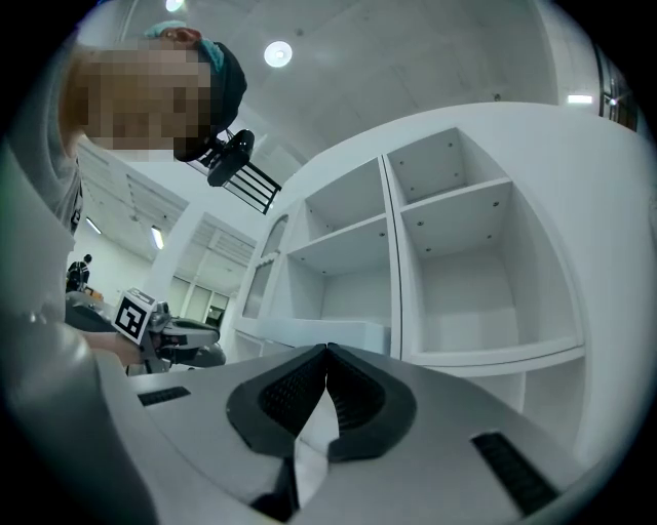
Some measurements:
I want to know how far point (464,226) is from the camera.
around 30.4cm
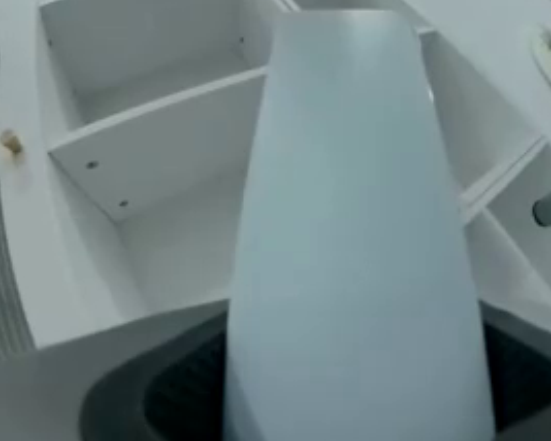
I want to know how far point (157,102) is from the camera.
around 37.0cm
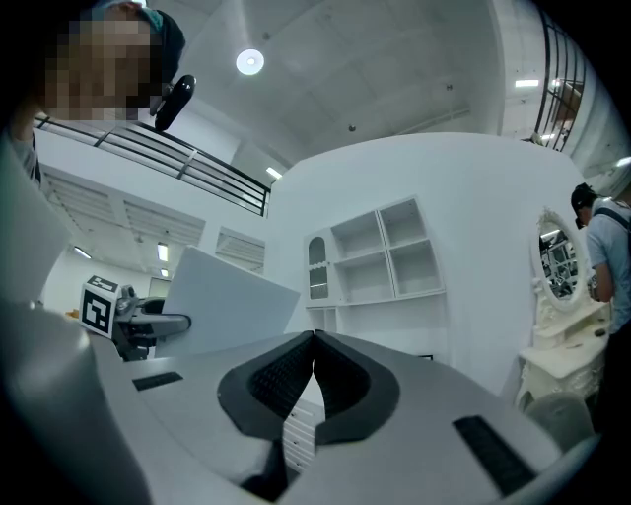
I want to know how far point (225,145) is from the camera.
around 245.9cm
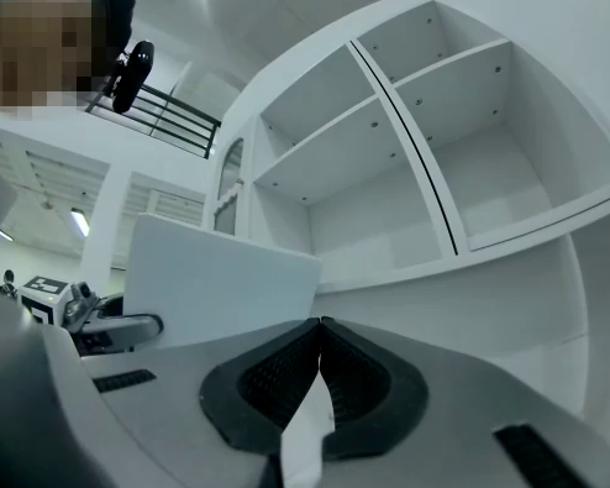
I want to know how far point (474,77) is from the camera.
around 17.9cm
